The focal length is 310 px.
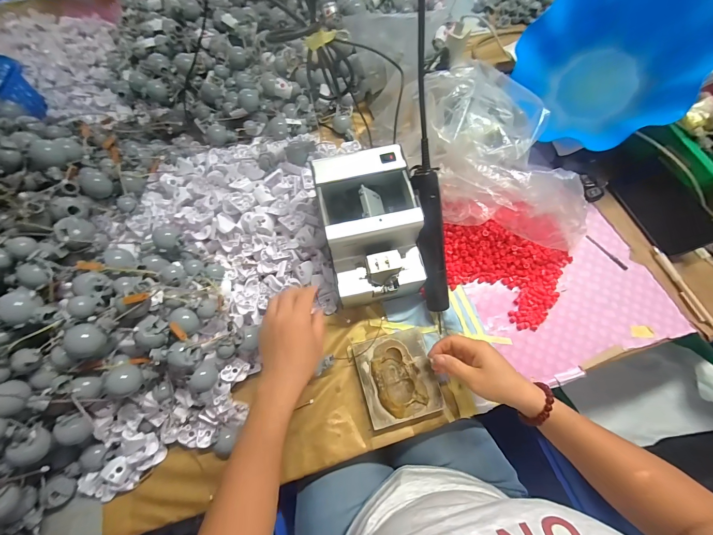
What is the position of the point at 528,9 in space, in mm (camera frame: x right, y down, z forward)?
(428, -643, 764)

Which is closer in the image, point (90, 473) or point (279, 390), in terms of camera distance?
point (279, 390)

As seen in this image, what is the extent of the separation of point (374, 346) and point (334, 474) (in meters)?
0.207

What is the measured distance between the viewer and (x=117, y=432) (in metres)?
0.412

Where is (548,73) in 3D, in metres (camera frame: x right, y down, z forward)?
(0.350, -0.353, 0.558)

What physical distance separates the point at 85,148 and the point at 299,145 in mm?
328

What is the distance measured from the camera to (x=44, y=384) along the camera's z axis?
35.6 centimetres

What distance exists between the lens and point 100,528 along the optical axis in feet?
1.360

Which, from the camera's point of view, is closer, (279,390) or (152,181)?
(279,390)

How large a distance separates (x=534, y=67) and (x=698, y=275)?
44.3cm

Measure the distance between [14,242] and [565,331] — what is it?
0.742 m

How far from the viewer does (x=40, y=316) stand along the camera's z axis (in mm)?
334

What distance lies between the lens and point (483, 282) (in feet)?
1.662

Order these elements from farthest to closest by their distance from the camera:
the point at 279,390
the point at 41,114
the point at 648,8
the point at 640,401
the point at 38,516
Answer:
the point at 640,401, the point at 41,114, the point at 648,8, the point at 38,516, the point at 279,390

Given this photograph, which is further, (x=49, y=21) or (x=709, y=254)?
(x=49, y=21)

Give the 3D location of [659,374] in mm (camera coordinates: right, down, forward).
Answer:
(737, 261, 746)

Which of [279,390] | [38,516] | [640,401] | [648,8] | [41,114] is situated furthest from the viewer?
[640,401]

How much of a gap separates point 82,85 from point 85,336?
64.8 cm

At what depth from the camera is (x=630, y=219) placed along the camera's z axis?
0.558 m

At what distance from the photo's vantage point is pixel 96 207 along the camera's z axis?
443 millimetres

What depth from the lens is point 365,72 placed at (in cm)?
59.2

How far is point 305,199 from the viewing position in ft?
1.611

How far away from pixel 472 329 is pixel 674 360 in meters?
0.666
